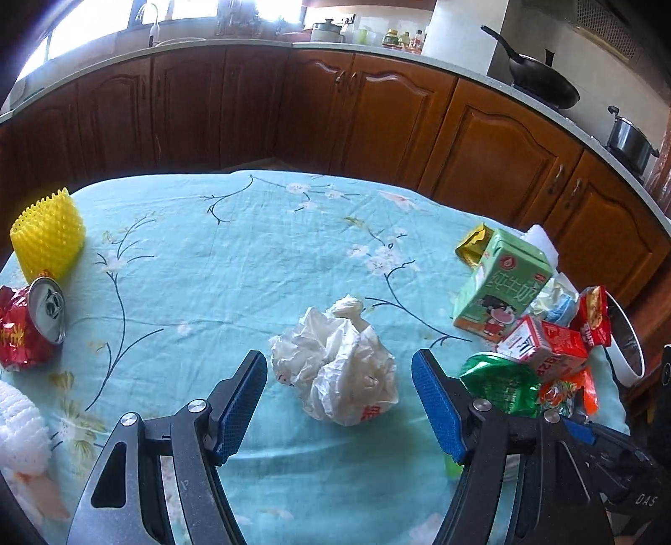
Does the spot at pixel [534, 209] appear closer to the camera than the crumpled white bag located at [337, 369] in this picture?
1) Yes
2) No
2)
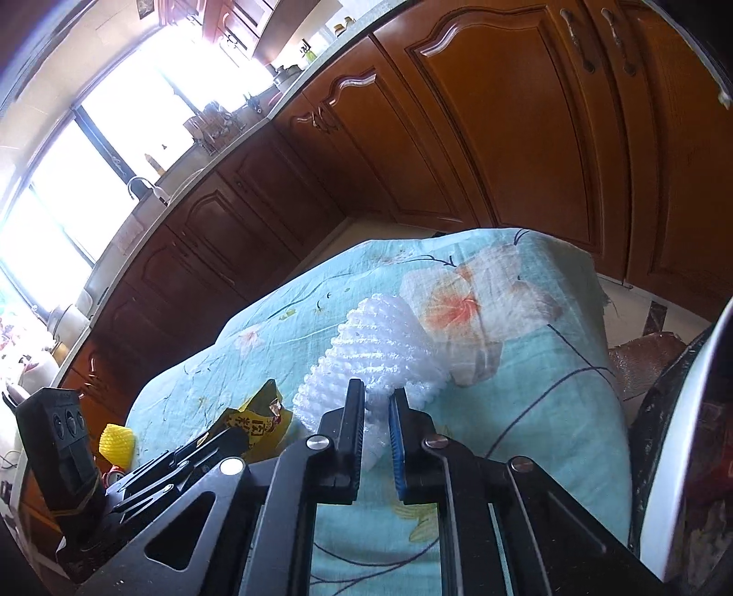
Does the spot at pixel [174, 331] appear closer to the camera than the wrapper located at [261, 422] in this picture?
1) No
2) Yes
1)
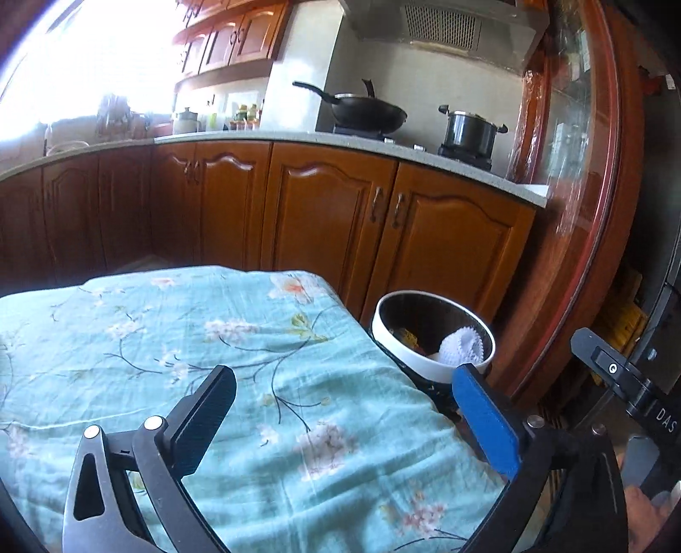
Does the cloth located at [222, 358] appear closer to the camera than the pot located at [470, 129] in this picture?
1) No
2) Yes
2)
